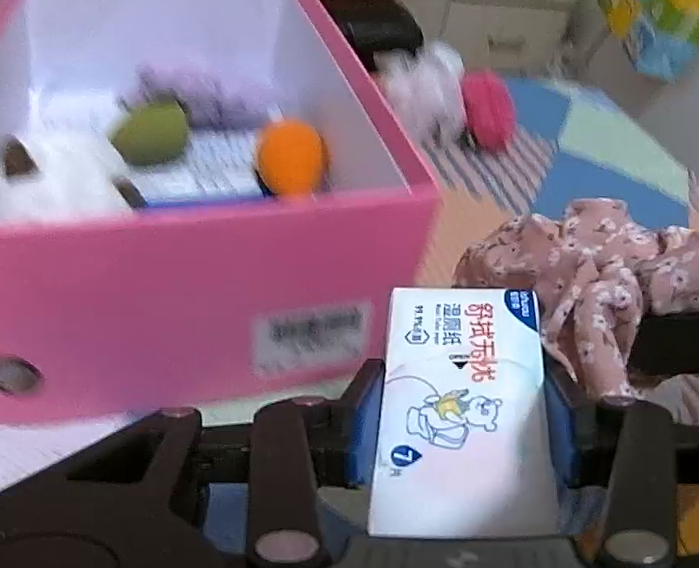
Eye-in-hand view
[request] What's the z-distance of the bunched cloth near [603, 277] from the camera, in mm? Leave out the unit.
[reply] 154
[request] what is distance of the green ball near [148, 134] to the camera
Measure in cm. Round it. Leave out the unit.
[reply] 35
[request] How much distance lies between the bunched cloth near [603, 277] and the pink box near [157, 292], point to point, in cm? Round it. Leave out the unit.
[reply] 14
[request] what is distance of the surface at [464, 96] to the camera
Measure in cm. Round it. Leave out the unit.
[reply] 42
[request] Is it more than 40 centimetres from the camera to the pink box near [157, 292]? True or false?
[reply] False.
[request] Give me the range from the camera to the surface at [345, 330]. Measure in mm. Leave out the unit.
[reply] 245
